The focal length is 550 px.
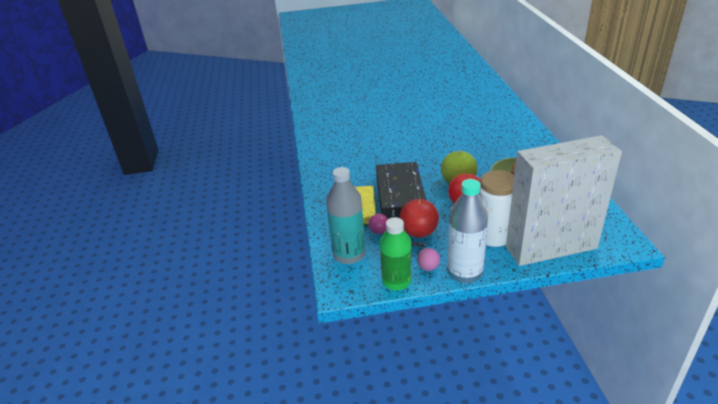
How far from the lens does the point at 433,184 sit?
1.28 meters

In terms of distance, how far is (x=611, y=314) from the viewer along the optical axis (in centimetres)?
153.8

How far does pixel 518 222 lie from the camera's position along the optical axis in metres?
1.02

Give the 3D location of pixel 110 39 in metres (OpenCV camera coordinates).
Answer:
(-1.106, -0.724, 2.458)

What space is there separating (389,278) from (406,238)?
88 mm

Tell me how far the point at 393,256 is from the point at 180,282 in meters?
1.42

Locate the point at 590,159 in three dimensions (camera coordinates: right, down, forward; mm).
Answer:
(394, -72, 938)

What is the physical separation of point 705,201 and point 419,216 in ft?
1.90

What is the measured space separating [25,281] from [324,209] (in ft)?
5.33

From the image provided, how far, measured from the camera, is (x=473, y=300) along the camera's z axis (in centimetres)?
197.9

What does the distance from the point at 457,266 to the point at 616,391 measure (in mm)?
895

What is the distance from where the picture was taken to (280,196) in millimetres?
2577

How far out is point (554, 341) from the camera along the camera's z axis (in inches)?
71.21

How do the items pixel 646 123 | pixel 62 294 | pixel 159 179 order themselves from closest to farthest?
pixel 646 123, pixel 62 294, pixel 159 179

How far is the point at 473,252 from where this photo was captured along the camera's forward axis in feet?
3.20

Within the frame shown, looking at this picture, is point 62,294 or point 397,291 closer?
point 397,291

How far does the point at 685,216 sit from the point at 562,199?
1.278 feet

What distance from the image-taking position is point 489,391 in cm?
167.5

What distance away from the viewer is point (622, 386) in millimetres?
1533

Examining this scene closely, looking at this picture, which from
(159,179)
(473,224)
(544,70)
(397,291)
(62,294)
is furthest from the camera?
(159,179)

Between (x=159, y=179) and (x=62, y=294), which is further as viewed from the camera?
(x=159, y=179)

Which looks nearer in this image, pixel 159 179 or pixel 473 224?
pixel 473 224

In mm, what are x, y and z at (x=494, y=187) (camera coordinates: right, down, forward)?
(252, -27, 1022)
